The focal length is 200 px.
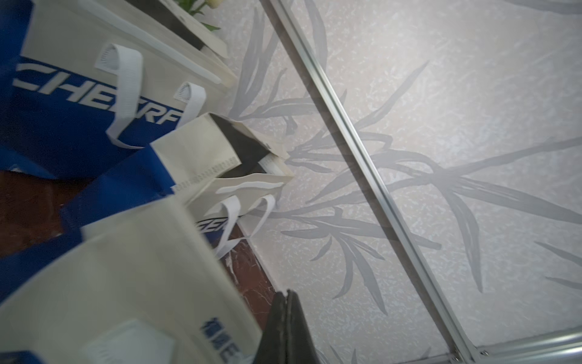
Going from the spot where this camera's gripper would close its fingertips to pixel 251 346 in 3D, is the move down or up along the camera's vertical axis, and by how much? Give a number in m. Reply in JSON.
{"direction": "down", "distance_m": 0.041}

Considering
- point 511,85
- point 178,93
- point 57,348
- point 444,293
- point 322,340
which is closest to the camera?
point 57,348

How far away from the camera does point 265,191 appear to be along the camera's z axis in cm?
29.7

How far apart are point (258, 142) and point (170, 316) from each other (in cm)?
18.9

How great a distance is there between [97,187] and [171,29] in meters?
0.193

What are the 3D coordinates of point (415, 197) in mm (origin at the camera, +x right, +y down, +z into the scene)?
(321, 31, 500)

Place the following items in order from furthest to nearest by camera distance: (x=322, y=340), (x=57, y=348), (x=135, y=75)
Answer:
(x=322, y=340) → (x=135, y=75) → (x=57, y=348)

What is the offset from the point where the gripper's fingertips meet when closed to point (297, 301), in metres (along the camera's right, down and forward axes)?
(0.005, -0.004, -0.008)

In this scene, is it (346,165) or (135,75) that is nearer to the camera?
(135,75)

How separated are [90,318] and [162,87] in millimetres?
245

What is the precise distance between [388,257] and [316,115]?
0.400 meters

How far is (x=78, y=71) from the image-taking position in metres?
0.202

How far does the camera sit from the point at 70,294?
95mm

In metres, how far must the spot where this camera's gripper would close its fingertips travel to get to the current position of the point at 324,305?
0.617

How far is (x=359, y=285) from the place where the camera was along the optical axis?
1.914 feet

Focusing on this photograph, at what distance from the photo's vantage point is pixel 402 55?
1.487 feet

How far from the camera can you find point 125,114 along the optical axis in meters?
0.227

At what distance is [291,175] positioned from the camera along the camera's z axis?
336mm

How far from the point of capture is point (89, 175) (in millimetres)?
287

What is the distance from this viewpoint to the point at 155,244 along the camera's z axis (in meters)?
0.100

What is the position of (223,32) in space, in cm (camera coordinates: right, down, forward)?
(-16.3, -37.6, 54.8)

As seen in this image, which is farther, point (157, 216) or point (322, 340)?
point (322, 340)

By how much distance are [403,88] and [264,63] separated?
1.123ft

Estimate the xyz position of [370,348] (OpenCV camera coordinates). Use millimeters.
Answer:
(256, 459, 608)

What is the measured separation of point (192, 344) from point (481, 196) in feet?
2.005

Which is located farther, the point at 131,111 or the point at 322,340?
the point at 322,340

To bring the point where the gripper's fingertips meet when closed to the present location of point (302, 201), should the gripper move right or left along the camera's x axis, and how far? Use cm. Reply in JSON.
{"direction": "right", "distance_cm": 5.0}
